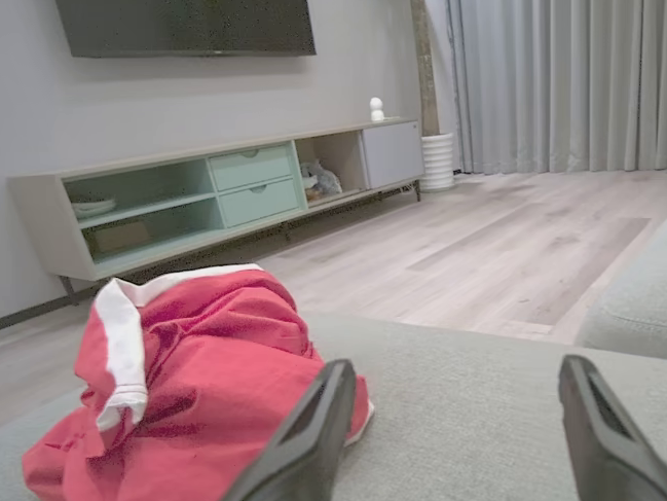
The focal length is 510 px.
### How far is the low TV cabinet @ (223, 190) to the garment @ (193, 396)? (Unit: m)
2.01 m

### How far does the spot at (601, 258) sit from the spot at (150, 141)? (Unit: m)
1.87 m

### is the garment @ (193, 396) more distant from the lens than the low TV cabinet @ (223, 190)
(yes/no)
No

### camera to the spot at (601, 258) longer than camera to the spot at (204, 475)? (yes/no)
Yes

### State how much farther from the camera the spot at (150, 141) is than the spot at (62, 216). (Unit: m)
0.46 m

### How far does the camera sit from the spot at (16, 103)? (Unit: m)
2.07 m

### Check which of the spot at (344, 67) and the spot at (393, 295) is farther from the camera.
The spot at (344, 67)

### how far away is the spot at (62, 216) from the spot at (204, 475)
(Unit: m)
1.87 m

